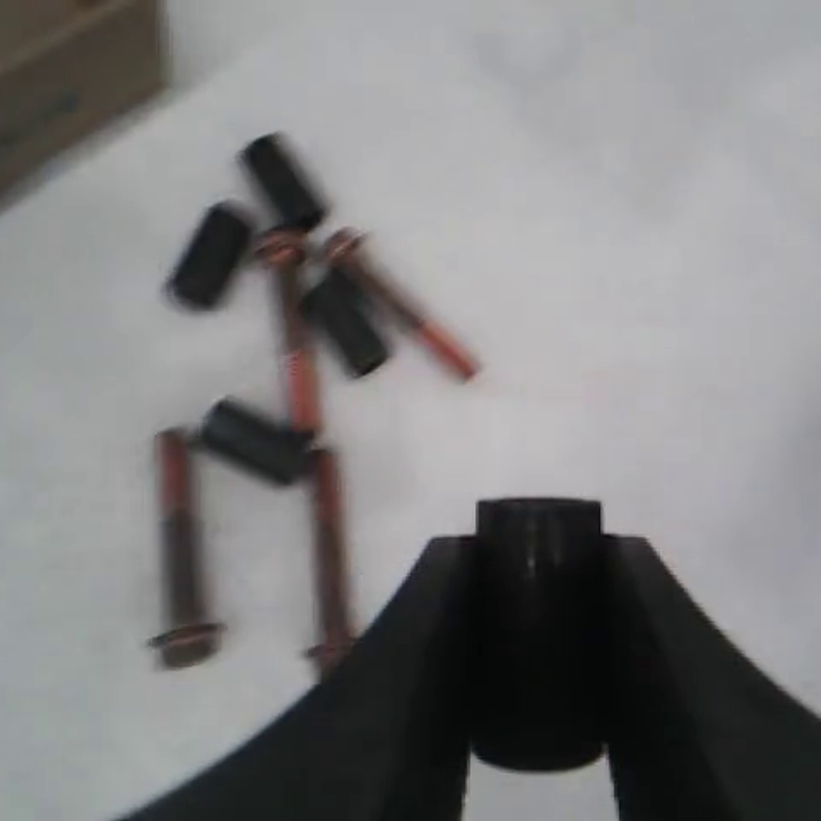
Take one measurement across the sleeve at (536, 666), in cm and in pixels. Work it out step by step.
True size ~ 3.2 cm
Edges: (534, 772), (541, 498)
Apparent size = sqrt((541 - 534)**2 + (772 - 498)**2) = 274 px
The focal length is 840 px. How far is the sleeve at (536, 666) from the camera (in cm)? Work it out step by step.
Distance = focal length * true size / apparent size = 840 * 3.2 / 274 = 9.8 cm
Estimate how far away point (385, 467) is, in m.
0.29
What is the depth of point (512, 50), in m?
0.37
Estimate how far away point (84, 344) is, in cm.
27.6
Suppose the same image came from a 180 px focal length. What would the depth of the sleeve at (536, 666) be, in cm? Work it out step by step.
Distance = focal length * true size / apparent size = 180 * 3.2 / 274 = 2.1 cm
